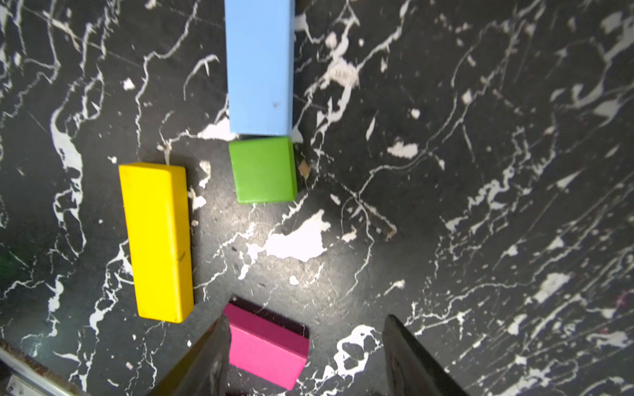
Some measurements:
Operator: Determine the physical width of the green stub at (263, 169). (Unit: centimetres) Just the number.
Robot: 3.2
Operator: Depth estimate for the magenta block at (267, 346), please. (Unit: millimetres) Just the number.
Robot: 136
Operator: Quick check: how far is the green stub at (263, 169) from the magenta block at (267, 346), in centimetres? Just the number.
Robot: 10.1
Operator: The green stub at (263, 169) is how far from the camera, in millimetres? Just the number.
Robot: 111
